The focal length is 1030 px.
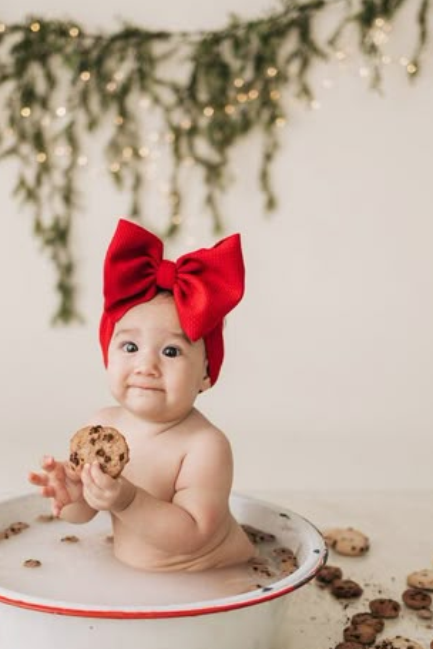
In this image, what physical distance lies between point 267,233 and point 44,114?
2.07 ft

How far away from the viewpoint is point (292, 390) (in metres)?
2.71

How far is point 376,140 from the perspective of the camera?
8.60ft

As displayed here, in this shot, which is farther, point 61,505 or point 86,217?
point 86,217

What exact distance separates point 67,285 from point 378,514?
3.22ft

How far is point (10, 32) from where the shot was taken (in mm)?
2513

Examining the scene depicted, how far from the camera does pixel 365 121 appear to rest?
2.62 m

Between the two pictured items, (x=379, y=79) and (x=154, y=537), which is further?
(x=379, y=79)

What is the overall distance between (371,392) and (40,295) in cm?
90

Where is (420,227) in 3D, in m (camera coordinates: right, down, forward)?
(0.52, -0.25, 2.66)

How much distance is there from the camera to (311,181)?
263 cm

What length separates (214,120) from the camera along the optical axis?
2.58 metres

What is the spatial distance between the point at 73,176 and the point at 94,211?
10cm

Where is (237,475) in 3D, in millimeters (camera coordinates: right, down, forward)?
(51, 370, 2515)

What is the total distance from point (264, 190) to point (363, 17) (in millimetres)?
480

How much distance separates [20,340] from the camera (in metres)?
2.64

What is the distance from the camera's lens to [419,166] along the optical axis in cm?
264

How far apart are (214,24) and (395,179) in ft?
1.95

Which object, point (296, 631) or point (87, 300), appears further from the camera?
point (87, 300)

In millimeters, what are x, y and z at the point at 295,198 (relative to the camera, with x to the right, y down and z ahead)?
(200, -318, 2632)

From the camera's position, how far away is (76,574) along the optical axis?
4.55 ft
